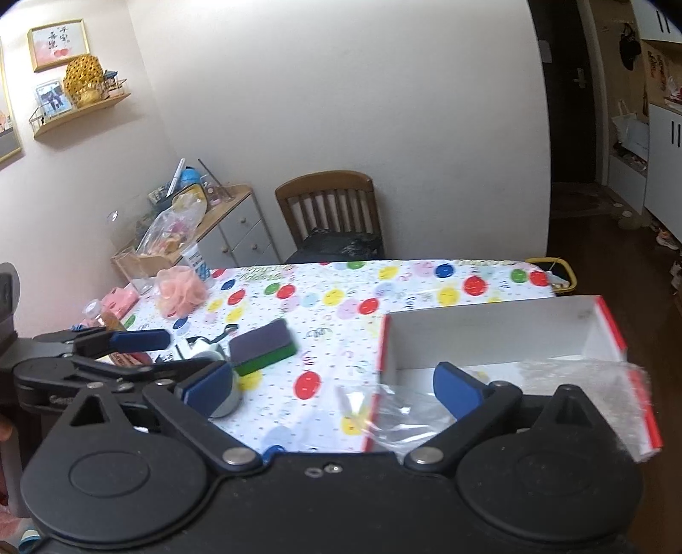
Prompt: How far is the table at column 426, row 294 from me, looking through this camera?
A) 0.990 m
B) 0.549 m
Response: B)

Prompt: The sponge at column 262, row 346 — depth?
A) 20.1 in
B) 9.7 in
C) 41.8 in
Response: A)

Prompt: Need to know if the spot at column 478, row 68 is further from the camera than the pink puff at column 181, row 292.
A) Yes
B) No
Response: A)

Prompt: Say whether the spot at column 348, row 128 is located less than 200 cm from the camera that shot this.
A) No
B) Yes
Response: B)

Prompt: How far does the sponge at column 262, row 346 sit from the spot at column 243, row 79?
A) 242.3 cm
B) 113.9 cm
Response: B)

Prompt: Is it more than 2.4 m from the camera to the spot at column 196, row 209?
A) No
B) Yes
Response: A)

